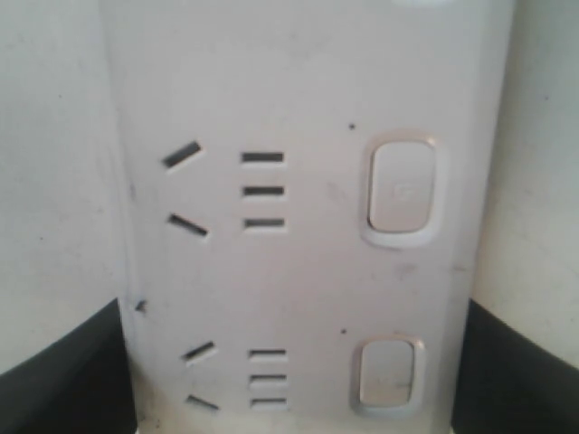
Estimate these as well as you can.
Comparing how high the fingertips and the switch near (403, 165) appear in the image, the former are lower.
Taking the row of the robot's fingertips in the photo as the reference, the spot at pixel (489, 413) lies below it.
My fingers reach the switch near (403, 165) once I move 1.4 cm to the right, 5.4 cm up and 4.1 cm back.
